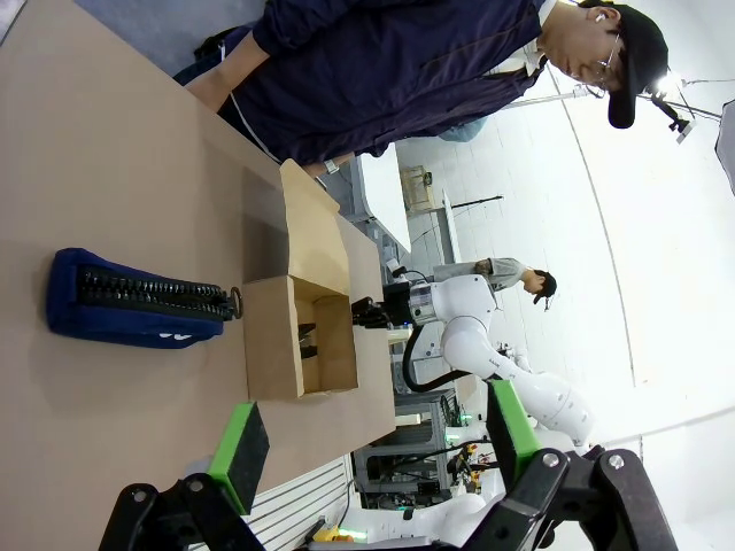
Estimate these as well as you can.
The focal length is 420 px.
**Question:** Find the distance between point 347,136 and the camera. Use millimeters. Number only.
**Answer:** 797

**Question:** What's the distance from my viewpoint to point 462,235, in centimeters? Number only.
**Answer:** 450.1

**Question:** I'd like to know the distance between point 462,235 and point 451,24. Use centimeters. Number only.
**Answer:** 402.1

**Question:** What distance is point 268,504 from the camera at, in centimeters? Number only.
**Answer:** 75.9

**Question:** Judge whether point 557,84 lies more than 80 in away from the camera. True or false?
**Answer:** True.

